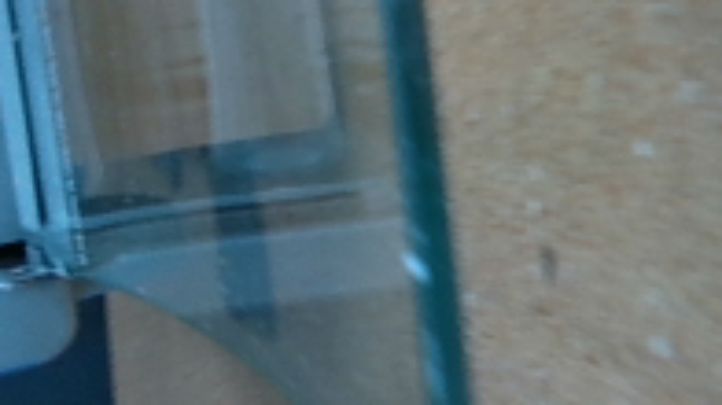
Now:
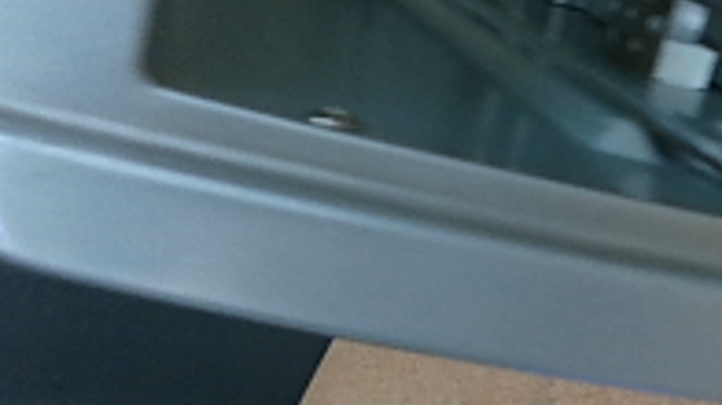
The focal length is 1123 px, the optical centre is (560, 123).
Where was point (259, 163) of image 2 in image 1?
out of view
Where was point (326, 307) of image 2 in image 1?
out of view
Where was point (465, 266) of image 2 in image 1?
out of view
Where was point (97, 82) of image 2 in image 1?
out of view
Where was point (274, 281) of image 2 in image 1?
out of view
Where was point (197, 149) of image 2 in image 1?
out of view
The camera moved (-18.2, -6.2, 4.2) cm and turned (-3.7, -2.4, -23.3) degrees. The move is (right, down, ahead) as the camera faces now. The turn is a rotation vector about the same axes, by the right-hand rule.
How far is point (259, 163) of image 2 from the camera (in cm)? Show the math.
Match in image 1: out of view, so can't triangulate
Estimated depth ~ 14.6 cm
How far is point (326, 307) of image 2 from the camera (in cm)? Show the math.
Match in image 1: out of view, so can't triangulate
Estimated depth ~ 14.8 cm
